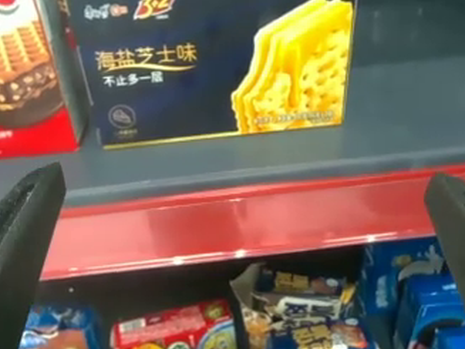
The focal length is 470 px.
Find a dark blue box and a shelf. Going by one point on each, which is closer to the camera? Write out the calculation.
Dark blue box: pixel (215, 47), depth ≈ 26.6 cm
Shelf: pixel (435, 118), depth ≈ 29.6 cm
Compare the depths: 26.6 < 29.6
Closer to the camera: dark blue box
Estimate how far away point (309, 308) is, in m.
0.52
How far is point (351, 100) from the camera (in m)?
0.32
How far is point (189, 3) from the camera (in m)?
0.25
